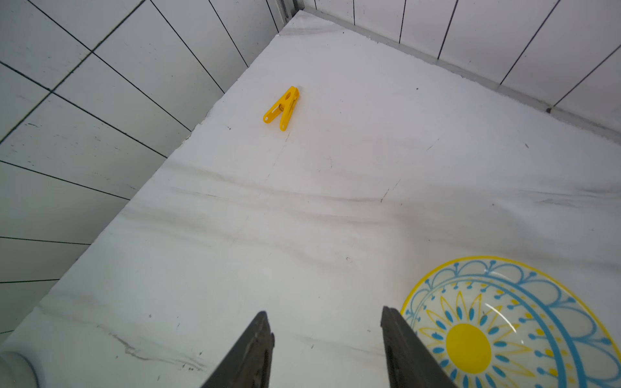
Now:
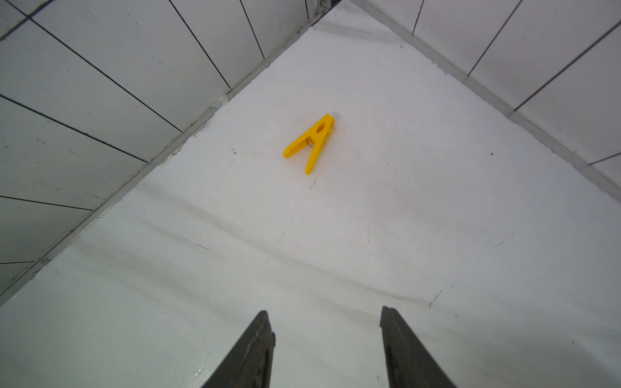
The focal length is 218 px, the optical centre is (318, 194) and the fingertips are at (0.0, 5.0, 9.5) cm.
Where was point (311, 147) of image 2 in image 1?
[282, 111]
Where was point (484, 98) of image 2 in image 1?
[414, 55]
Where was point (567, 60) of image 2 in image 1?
[453, 8]
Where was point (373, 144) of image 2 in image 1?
[329, 101]
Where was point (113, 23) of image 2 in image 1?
[140, 50]
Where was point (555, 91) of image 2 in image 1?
[456, 33]
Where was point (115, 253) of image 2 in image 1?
[150, 212]
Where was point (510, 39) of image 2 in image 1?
[415, 5]
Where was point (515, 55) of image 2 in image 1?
[422, 16]
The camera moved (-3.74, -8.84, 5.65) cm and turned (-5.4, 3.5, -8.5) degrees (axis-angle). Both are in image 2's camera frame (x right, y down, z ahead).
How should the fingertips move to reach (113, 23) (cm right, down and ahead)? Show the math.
Match in image 1: (140, 50)
Lens distortion: small, but non-square pixels can throw off triangulation
Depth by eye ≈ 18.3 cm
Right of the camera ≈ -17.3 cm
Down from the camera ≈ -13.5 cm
From the fingertips = (right, down, depth) − fingertips = (-17.3, -13.5, 18.3) − (0.0, 5.0, 9.5) = (-17.3, -18.5, 8.8) cm
Is that point where the fingertips would close? no
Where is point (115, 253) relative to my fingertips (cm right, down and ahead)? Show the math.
Match in image 1: (150, 212)
Lens distortion: small
Corrected for the turn = (150, 212) rotated by (5.4, -3.5, 8.5) degrees = (128, 165)
Disparity in y = 165 − 253 = -88 px
Pixels from centre = 165 − 194 = -29 px
Depth = (focal length × move down − pixels from centre × move ahead) ÷ disparity = (218 × (-8.84) − (-29) × 5.65) ÷ (-88) = (-1927.12 − (-163.85)) ÷ (-88) = -1763.27 ÷ (-88) = 20.0 cm
Right of the camera ≈ -18.7 cm
Down from the camera ≈ 5.2 cm
From the fingertips = (right, down, depth) − fingertips = (-18.7, 5.2, 20.0) − (0.0, 5.0, 9.5) = (-18.7, 0.2, 10.5) cm
Is that point where the fingertips would close? no
